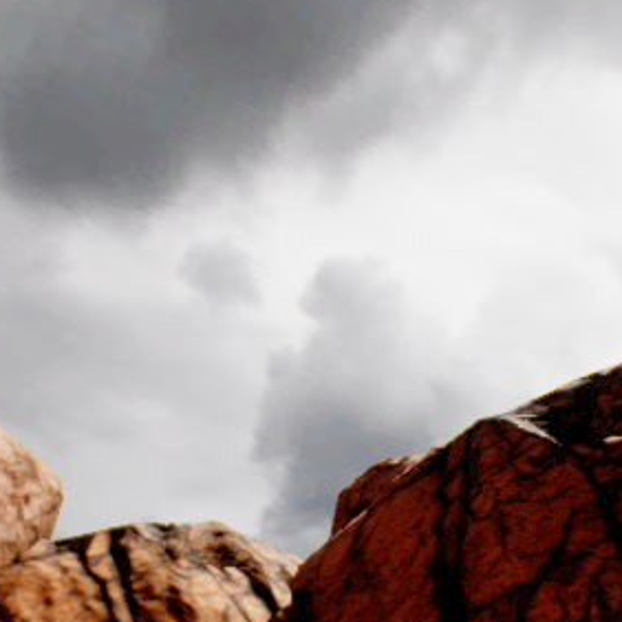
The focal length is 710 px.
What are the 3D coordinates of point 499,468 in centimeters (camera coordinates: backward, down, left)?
(-1412, 309, -352)

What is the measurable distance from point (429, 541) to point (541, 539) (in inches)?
107

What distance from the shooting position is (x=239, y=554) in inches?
1762

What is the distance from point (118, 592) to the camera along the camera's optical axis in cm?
3716

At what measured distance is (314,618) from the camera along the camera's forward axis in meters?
15.4

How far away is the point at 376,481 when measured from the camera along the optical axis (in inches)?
788

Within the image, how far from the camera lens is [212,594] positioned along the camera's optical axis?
127 ft

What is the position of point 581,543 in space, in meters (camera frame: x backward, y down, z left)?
(-11.42, 3.63, -4.07)

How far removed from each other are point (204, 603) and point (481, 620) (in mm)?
29411

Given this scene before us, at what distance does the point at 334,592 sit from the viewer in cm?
1556

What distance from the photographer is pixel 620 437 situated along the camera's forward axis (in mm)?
13034

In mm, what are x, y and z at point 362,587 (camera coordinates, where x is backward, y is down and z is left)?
(-15083, 5941, -1011)

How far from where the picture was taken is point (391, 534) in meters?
15.5

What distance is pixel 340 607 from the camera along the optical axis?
49.5 ft
